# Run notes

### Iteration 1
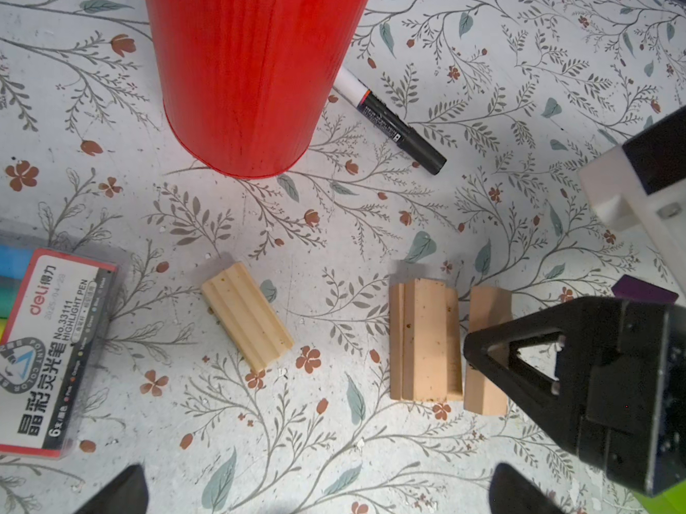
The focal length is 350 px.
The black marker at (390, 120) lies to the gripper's right.
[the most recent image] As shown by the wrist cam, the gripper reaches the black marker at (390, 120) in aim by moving up.
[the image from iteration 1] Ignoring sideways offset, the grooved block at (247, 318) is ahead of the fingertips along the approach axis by 118 mm.

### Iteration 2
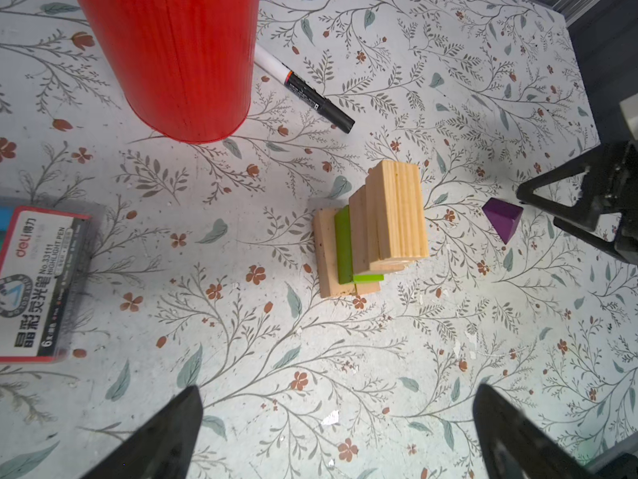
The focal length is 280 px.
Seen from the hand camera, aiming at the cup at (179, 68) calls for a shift up.
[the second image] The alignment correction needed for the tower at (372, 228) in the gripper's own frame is 26 mm right and 12 mm up.
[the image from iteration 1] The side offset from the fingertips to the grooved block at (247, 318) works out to 41 mm left.
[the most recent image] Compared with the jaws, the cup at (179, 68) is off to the left.
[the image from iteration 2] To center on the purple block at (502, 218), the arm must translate right.
